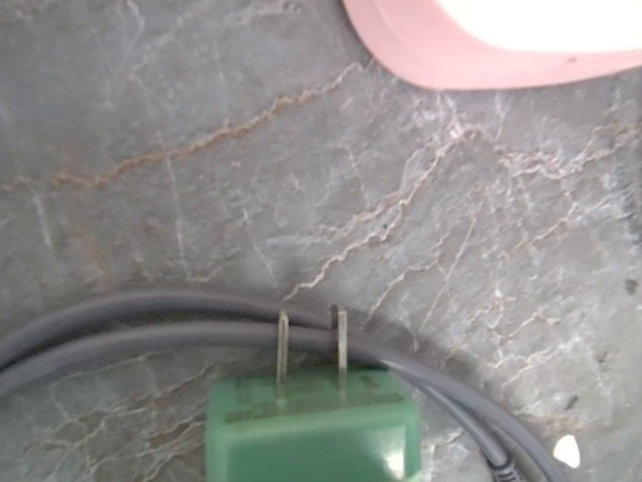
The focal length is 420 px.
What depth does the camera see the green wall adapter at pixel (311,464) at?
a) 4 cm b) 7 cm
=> b) 7 cm
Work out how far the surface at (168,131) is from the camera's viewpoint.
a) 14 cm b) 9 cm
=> b) 9 cm
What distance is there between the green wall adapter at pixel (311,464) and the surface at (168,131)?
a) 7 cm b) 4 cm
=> a) 7 cm
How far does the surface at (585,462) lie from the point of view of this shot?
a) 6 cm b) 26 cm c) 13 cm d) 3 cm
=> c) 13 cm
